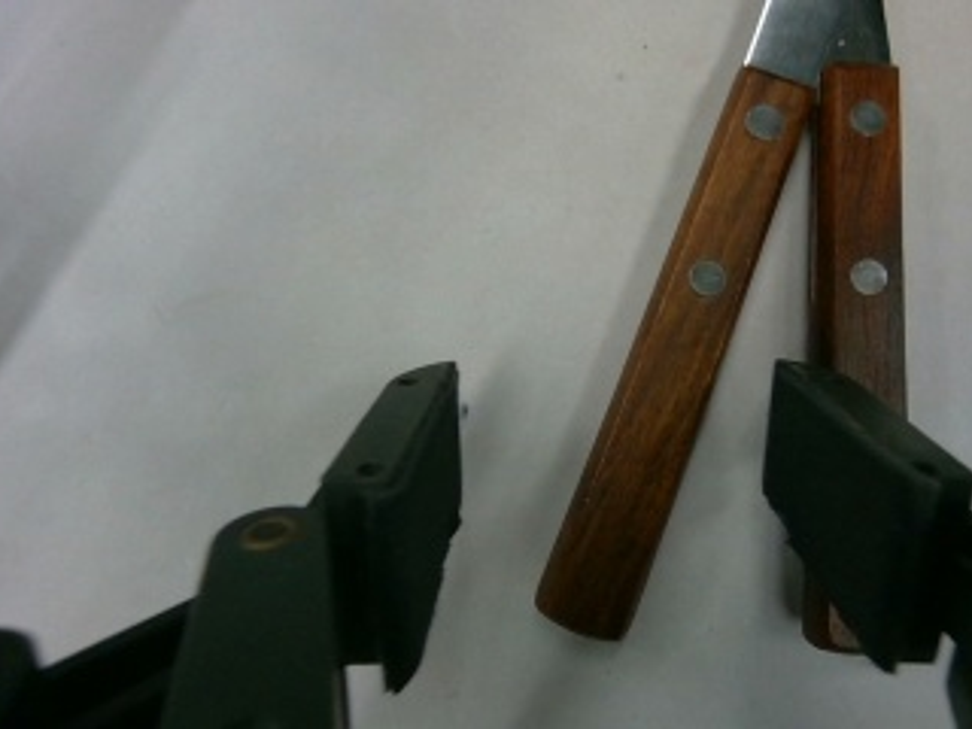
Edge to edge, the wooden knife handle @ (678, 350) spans 1.5 cm.
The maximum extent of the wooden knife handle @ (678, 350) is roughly 9.9 cm.
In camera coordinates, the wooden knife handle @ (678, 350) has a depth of 10.9 cm.
